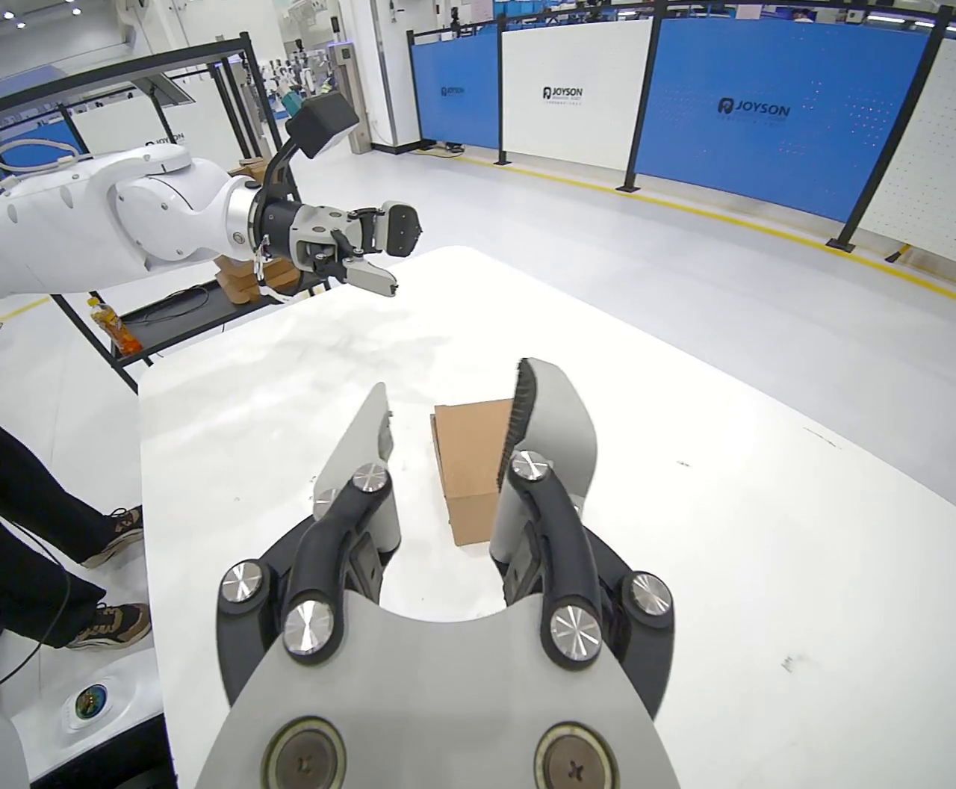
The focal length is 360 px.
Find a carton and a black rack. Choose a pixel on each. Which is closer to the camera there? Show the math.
Carton: pixel (467, 471), depth ≈ 25.7 cm
Black rack: pixel (191, 317), depth ≈ 124.4 cm
Comparison: 25.7 < 124.4
Closer: carton
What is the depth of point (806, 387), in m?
1.19
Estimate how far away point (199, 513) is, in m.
0.35
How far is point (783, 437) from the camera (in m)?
0.33
